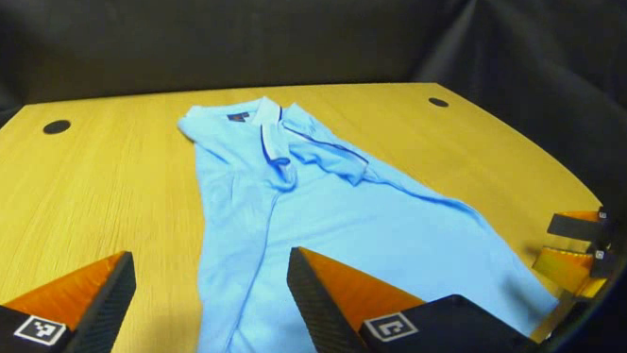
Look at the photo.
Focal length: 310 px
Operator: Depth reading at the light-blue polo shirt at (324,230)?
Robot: 30.0 cm.
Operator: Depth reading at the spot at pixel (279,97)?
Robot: 57.5 cm.
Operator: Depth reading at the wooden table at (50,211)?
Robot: 23.3 cm.
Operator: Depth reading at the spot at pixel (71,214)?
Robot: 24.1 cm.
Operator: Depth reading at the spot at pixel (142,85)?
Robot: 49.0 cm.
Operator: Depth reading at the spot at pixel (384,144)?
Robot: 47.0 cm.
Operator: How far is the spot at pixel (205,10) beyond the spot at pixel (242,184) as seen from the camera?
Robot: 11.3 cm.
